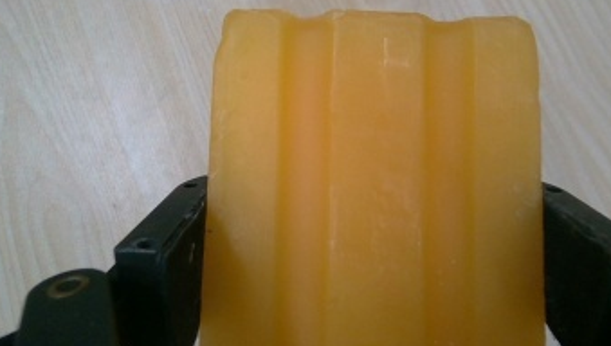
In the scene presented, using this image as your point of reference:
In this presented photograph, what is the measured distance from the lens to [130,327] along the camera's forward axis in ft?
0.227

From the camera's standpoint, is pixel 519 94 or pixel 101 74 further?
pixel 101 74

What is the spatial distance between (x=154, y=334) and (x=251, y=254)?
22 mm

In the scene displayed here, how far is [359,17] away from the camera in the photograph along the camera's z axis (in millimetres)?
80

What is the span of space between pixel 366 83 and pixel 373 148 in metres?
0.013

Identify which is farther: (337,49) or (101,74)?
(101,74)

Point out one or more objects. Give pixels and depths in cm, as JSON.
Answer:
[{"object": "orange soap bar", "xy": [368, 195], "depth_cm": 7.7}]

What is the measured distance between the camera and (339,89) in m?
0.079

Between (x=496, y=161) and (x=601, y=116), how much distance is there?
140mm

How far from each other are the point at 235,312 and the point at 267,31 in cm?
5.8

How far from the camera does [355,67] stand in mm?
79

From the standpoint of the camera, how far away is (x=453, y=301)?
0.248ft

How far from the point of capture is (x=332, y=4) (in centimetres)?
18.0

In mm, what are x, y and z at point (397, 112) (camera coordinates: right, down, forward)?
(19, -12, 78)

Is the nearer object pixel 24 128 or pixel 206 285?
pixel 206 285

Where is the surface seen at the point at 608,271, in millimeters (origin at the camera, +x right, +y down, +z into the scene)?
(50, 16, 62)

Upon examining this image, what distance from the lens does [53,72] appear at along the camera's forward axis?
175 millimetres

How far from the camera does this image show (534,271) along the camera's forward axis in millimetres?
76
